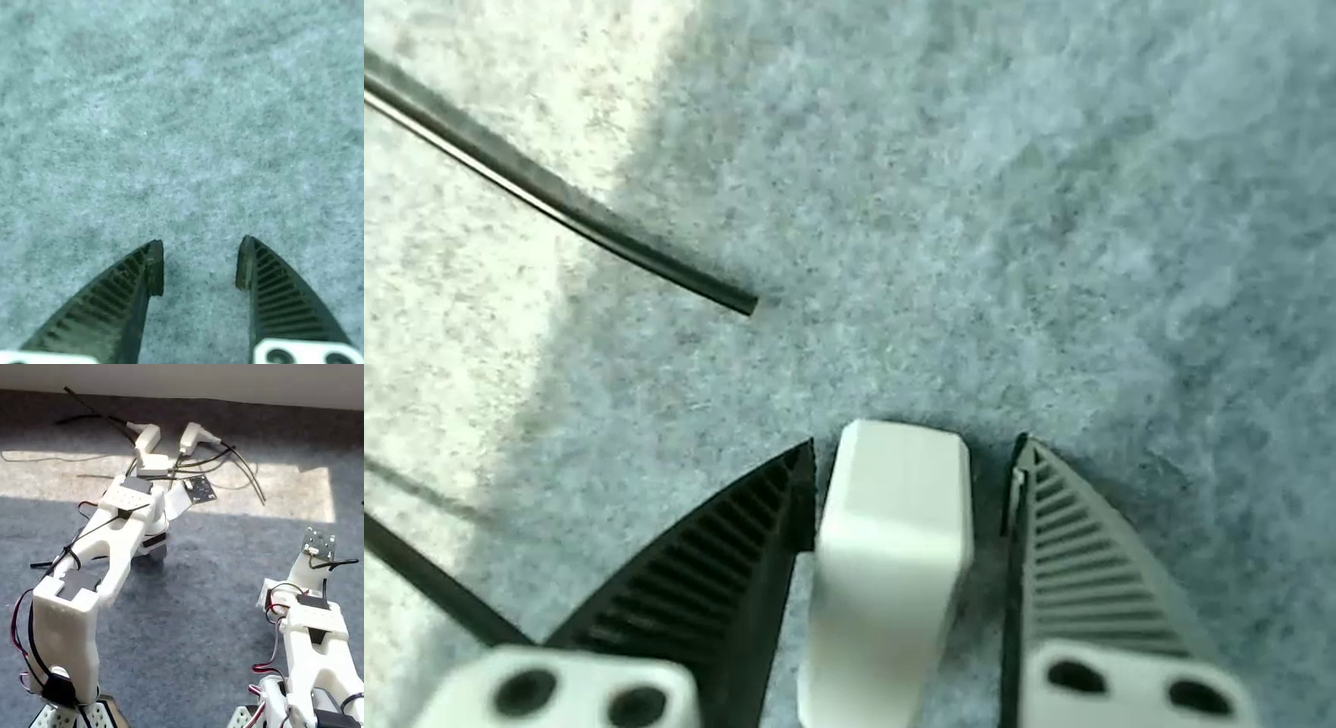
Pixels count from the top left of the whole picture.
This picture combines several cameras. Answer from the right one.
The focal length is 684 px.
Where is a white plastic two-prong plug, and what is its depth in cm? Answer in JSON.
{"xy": [888, 584], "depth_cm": 10.8}
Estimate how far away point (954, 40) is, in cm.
10.9
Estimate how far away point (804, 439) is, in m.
0.136
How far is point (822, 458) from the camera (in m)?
0.138
